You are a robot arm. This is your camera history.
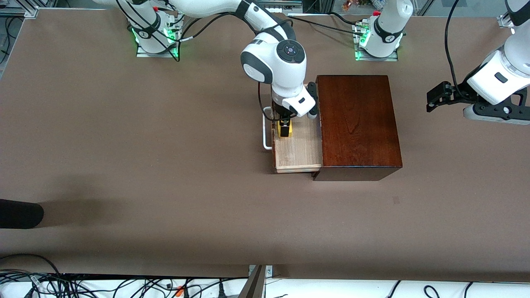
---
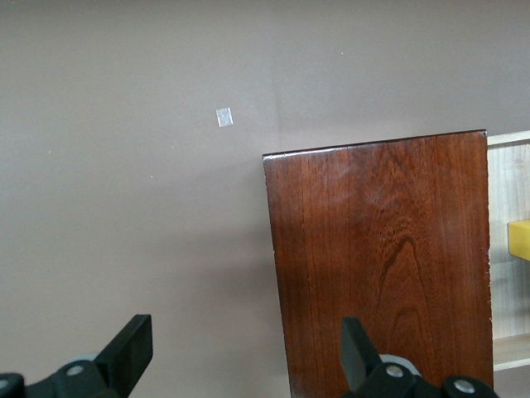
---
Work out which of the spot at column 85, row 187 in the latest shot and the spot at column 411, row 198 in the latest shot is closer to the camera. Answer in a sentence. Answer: The spot at column 411, row 198 in the latest shot is nearer.
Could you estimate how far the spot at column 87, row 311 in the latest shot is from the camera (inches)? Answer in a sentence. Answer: That's 23.6 inches.
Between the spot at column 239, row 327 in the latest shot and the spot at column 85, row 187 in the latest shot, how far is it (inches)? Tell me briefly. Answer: Close to 15.0 inches.
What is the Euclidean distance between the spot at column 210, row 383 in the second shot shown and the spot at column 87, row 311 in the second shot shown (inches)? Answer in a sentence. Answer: They're about 10.7 inches apart.
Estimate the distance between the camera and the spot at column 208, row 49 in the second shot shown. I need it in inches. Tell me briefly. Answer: Looks like 21.3 inches.
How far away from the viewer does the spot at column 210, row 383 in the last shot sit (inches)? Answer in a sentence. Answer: I'd say 24.4 inches.
